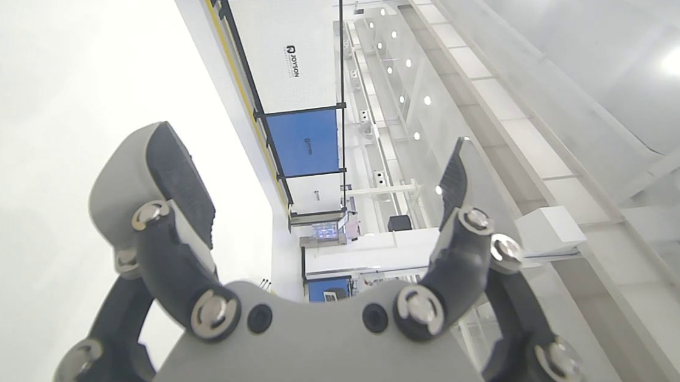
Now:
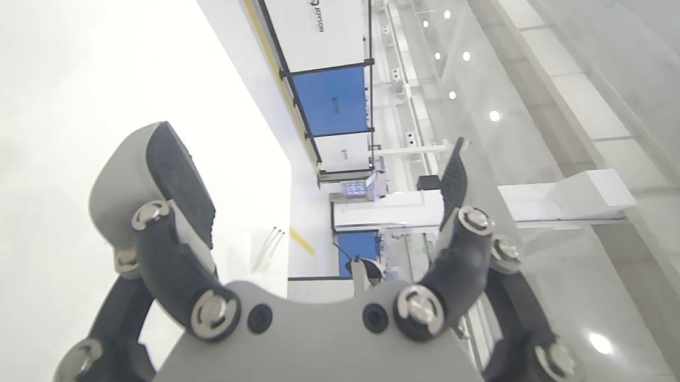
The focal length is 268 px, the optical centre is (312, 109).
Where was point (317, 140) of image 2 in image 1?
[289, 181]
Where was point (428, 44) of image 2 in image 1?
[393, 89]
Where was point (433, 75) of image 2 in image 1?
[398, 117]
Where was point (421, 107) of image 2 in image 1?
[389, 146]
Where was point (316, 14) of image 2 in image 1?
[291, 61]
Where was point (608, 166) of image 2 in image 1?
[557, 203]
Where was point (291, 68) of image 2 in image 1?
[265, 110]
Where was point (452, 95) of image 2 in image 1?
[416, 136]
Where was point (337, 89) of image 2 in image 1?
[310, 130]
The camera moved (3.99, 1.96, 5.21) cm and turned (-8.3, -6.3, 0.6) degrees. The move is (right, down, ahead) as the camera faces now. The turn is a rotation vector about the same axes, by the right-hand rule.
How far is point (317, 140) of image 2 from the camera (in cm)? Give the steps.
Match in image 1: (289, 181)
Lens distortion: small
Without the rotation = (289, 181) rotated by (8.3, 6.3, -0.6) degrees = (319, 141)
Shift in x = 319 - 317 = 2 px, too small to triangulate
Estimated depth ≈ 309.9 cm
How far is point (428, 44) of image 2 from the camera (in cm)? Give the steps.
Match in image 1: (393, 89)
Lens distortion: small
Without the rotation = (393, 89) rotated by (8.3, 6.3, -0.6) degrees = (428, 46)
Shift in y = 46 - 44 = 2 px, too small to triangulate
Estimated depth ≈ 518.5 cm
